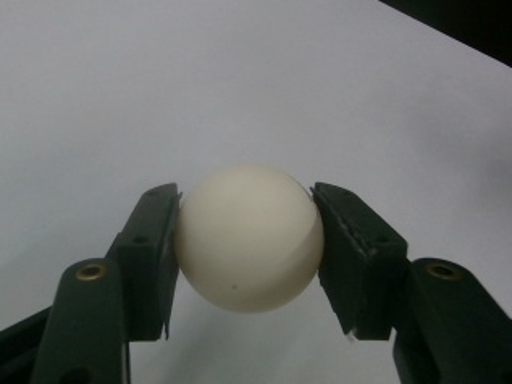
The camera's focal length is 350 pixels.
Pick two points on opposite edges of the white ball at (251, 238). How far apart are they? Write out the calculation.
Real size ~ 3.5 cm
Endpoints: (175, 238), (322, 238)
Size in pixels = 322 - 175 = 147 px
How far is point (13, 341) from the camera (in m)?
0.062
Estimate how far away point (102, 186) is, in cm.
17.9
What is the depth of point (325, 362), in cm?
14.9
